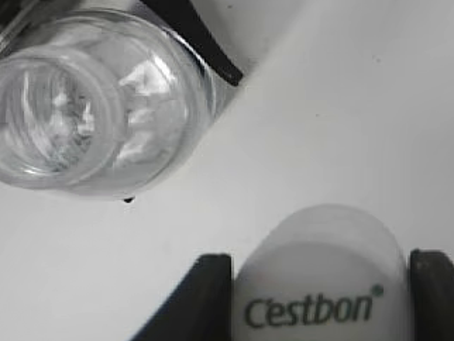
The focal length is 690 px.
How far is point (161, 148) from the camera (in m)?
0.20
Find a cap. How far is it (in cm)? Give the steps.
Position in the image: (323, 330)
Opposite edges: (233, 311), (410, 311)
Apparent size = 410 - 233 = 177 px
Actual size: about 2.8 cm
Distance from the camera = focal length * actual size / apparent size = 690 * 2.8 / 177 = 10.9 cm
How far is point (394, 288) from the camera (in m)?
0.11
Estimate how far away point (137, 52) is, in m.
0.19
